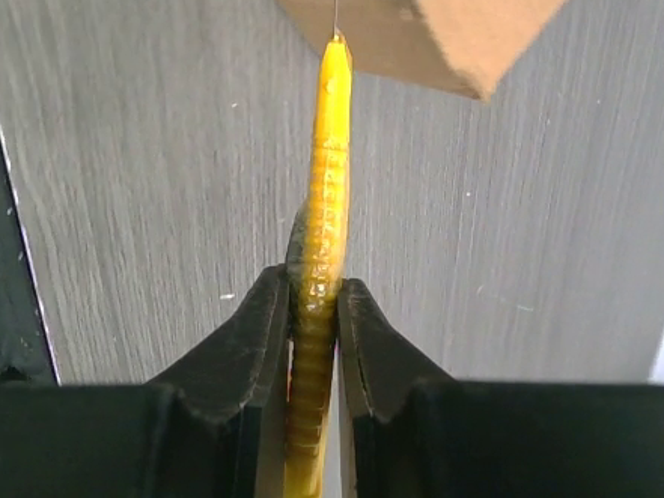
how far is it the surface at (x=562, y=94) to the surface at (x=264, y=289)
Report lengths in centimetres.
39.5 centimetres
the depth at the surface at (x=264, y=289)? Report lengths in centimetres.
12.6 centimetres
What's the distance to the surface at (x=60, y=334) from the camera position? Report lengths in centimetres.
29.5 centimetres
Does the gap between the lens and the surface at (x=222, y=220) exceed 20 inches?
no
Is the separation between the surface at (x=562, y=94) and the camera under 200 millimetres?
no
